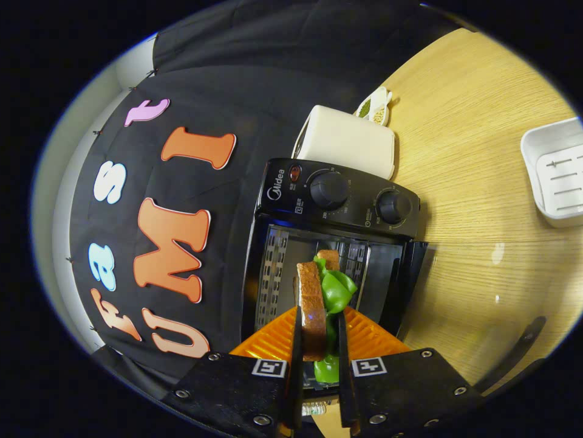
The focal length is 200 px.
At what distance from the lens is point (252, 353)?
0.076 metres

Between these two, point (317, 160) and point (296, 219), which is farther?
point (317, 160)

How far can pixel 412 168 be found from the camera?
8.96 inches

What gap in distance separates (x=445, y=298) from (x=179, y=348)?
94.3 cm

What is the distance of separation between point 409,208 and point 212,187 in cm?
59.8

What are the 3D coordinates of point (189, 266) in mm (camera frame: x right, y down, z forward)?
(-351, 177, 592)

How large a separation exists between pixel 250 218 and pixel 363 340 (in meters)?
0.572

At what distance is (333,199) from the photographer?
0.481 ft

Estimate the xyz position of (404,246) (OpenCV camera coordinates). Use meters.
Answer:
(0.115, 0.032, 0.180)

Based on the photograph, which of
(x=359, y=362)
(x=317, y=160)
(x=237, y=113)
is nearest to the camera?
(x=359, y=362)

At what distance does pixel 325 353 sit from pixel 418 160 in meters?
0.271

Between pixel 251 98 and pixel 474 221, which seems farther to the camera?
pixel 251 98

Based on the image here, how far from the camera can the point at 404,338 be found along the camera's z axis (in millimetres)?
167

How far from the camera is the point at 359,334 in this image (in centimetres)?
8.9

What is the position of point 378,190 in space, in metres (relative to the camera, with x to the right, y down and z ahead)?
(0.078, -0.030, 0.167)

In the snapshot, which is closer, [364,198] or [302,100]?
[364,198]

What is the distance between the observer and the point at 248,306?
5.93 inches

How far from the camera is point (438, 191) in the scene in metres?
0.178

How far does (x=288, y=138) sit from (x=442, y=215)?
0.608m

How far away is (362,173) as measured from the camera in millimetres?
166

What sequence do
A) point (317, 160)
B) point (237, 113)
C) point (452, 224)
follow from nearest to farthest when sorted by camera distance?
point (452, 224) → point (317, 160) → point (237, 113)

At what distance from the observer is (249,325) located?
0.147 m

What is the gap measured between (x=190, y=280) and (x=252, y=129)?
24.86 inches
